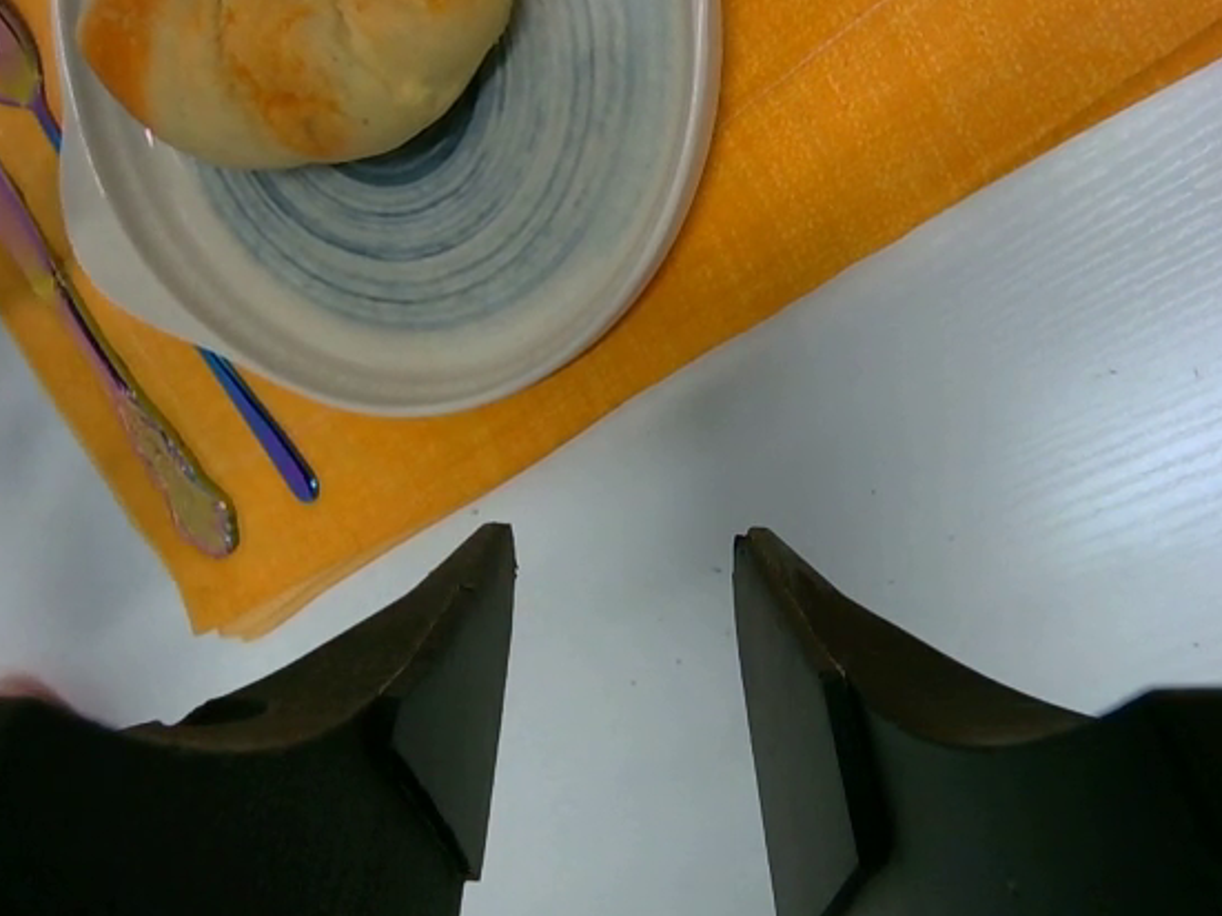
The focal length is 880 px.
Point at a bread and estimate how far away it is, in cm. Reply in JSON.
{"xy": [265, 36], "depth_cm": 18.7}
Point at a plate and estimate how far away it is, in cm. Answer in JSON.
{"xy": [418, 280], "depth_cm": 24.1}
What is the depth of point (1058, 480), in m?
0.212
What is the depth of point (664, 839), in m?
0.285
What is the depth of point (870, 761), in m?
0.066
